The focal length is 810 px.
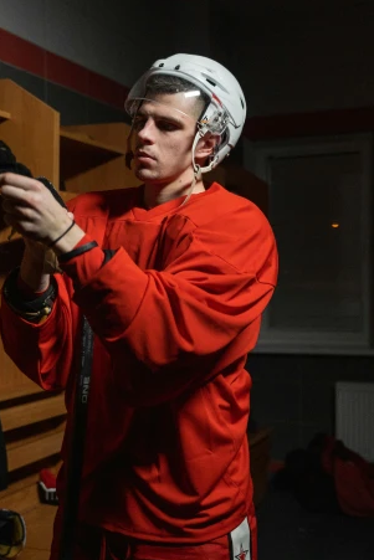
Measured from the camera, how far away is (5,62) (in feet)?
10.2

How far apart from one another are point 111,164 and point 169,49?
155 centimetres

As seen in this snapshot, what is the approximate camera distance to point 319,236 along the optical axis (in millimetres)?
5054

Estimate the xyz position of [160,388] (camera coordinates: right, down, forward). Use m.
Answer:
(-0.04, 0.16, 1.21)

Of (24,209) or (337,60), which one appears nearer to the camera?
(24,209)

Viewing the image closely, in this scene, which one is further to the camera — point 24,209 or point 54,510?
point 54,510

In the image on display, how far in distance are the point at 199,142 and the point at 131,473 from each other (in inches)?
23.3

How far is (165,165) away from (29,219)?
36 centimetres

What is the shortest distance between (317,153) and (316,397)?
150 centimetres

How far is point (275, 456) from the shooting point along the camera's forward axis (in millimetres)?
5038

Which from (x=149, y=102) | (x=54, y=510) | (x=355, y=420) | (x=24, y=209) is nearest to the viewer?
(x=24, y=209)

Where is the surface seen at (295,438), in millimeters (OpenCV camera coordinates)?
(662, 977, 4963)

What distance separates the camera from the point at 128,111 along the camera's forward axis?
59.3 inches

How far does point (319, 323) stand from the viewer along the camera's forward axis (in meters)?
5.05

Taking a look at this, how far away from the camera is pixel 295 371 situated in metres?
4.98

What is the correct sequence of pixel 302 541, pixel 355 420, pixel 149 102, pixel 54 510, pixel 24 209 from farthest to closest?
pixel 355 420 > pixel 302 541 > pixel 54 510 > pixel 149 102 > pixel 24 209

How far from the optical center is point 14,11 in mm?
3177

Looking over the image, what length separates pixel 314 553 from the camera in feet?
11.5

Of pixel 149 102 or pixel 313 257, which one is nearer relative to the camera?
pixel 149 102

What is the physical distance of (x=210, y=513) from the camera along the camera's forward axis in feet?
4.49

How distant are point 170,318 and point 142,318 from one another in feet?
0.14

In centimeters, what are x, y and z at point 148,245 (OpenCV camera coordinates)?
(-7, -6, 140)

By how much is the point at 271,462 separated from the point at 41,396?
2.34 metres
